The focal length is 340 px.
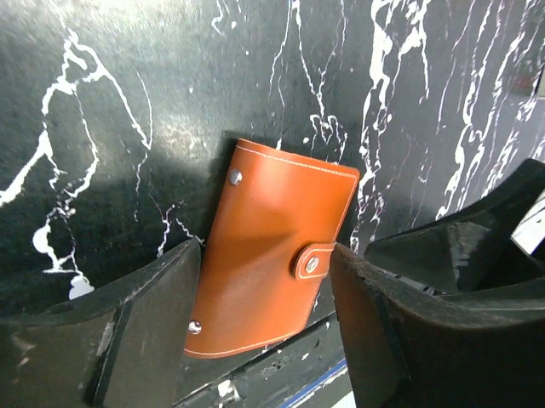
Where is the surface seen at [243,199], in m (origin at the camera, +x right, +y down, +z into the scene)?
(-0.009, -0.003, 0.141)

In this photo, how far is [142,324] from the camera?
8.3 cm

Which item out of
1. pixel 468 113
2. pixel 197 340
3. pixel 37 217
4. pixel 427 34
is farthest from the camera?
pixel 468 113

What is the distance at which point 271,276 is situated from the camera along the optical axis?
0.532ft

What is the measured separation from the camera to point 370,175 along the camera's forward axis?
0.717ft

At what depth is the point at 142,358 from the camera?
84mm

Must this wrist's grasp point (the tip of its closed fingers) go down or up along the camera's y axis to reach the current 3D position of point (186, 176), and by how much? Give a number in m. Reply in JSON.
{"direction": "up", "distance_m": 0.031}

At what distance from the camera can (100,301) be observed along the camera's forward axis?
3.11 inches

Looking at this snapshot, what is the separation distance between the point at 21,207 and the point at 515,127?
447 mm

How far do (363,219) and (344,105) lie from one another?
87 mm

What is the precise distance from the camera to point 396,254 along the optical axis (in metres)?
0.227

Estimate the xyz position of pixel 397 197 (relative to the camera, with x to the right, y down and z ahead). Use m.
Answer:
(0.099, -0.007, 0.253)

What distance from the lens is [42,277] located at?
11.5cm

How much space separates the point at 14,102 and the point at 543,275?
0.248m

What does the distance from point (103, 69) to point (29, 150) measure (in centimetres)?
3.4

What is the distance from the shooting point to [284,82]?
149 mm

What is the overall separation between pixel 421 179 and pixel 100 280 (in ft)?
0.786

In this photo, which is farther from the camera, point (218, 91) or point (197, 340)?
point (197, 340)

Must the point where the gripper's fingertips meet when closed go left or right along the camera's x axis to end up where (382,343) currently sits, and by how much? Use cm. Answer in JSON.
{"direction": "right", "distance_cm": 3.0}

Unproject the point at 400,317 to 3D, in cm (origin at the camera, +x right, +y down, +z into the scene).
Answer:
(2.9, 2.4, 7.1)

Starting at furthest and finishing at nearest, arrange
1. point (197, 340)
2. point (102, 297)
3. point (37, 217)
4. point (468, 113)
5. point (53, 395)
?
point (468, 113) > point (197, 340) > point (37, 217) > point (102, 297) > point (53, 395)

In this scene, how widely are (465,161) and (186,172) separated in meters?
0.282

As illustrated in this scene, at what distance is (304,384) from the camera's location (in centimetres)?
27.4

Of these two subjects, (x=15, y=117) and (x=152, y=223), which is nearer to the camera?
(x=15, y=117)

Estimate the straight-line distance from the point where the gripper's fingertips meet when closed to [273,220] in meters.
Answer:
0.014

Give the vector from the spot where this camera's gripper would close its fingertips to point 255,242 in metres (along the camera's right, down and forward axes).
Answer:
(-0.003, -0.003, 0.000)

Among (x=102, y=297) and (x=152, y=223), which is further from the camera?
(x=152, y=223)
